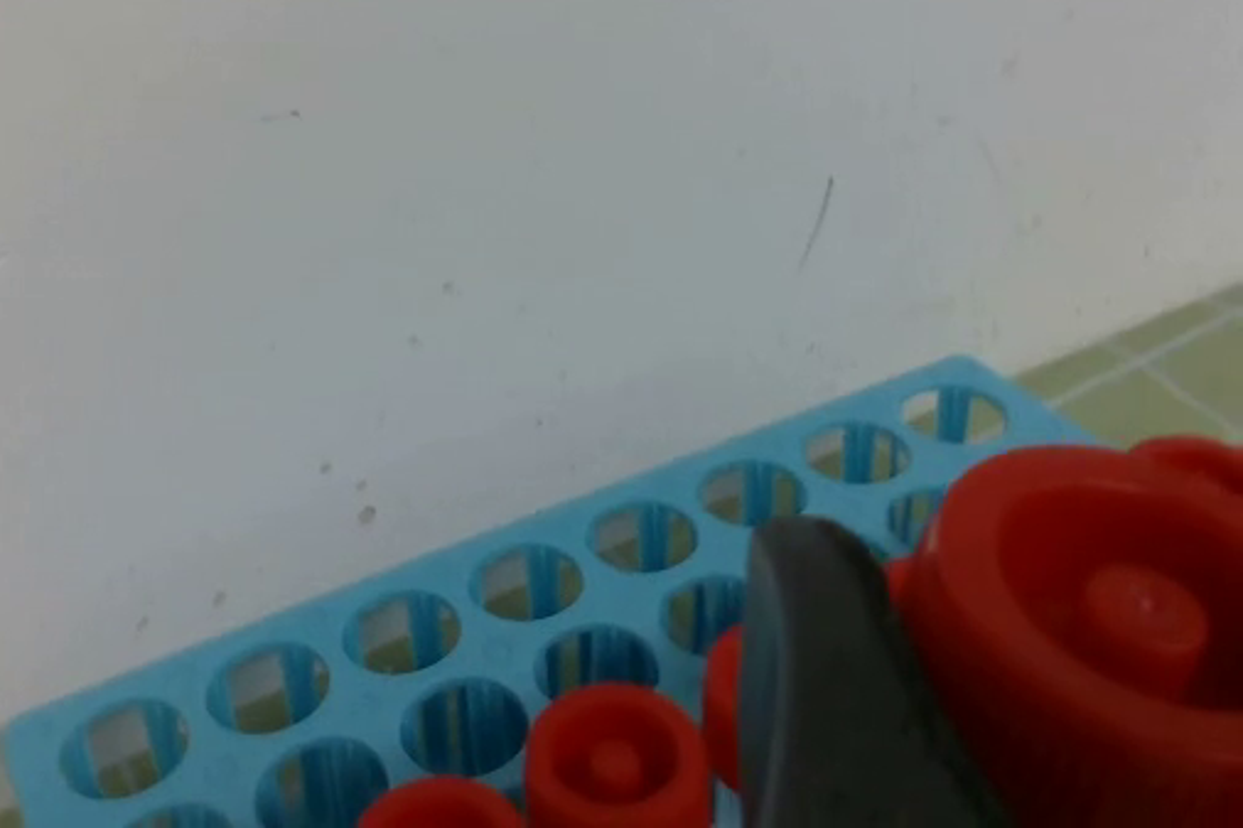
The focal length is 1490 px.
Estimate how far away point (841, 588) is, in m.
0.099
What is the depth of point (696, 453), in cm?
40.2
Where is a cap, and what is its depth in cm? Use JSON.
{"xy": [612, 760], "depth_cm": 24.2}
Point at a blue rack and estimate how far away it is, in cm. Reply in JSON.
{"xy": [241, 728], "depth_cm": 35.1}
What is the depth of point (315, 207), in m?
0.360
